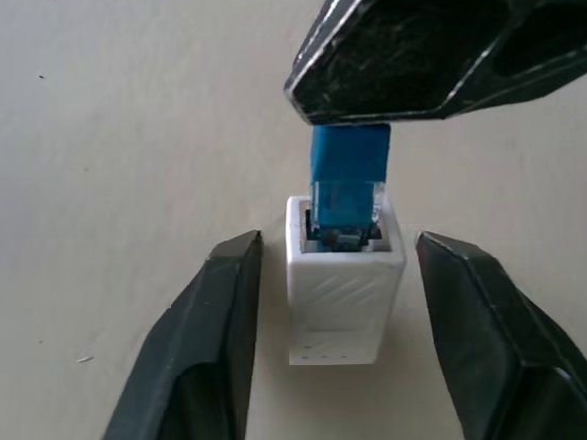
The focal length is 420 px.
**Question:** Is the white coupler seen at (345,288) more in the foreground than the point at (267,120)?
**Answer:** yes

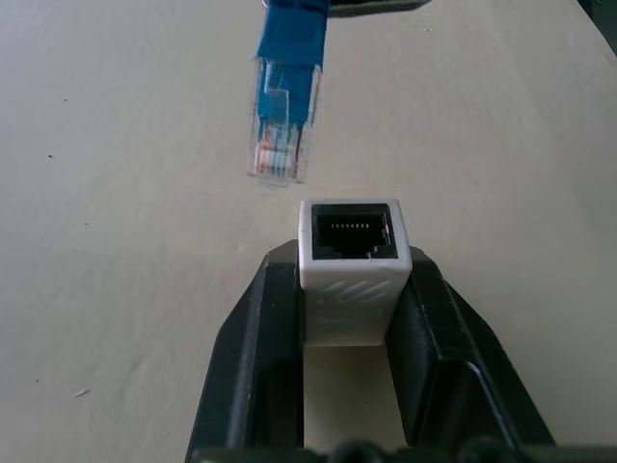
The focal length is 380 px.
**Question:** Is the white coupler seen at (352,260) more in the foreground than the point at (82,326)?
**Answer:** yes

